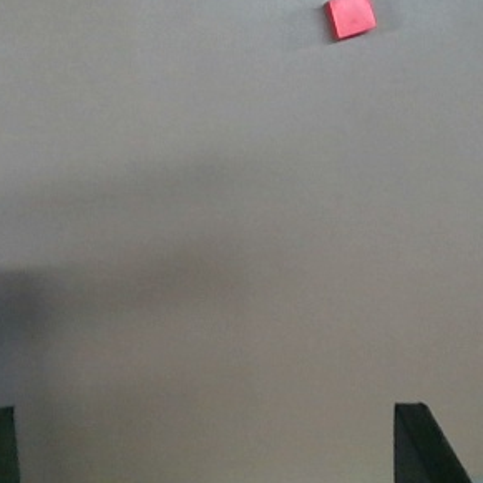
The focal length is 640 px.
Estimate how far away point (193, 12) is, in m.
0.600
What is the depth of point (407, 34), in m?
0.599
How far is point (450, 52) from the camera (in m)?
0.601
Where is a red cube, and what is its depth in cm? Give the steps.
Location: (352, 19)
Edges: (331, 20), (373, 8)
Apparent size = √((373 - 331)² + (20 - 8)²) = 44 px
True size ≈ 3.8 cm
Depth = focal length × true size / apparent size = 640 × 3.8 / 44 = 55.3 cm
